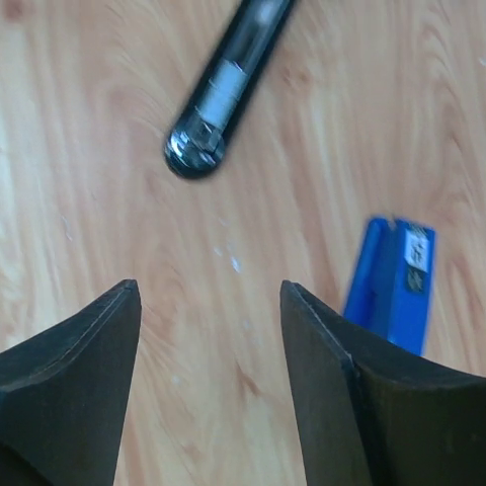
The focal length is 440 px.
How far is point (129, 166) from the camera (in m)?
0.26
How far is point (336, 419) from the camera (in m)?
0.08
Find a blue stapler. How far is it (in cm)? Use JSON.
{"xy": [388, 304], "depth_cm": 24.0}
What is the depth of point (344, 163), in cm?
27.8
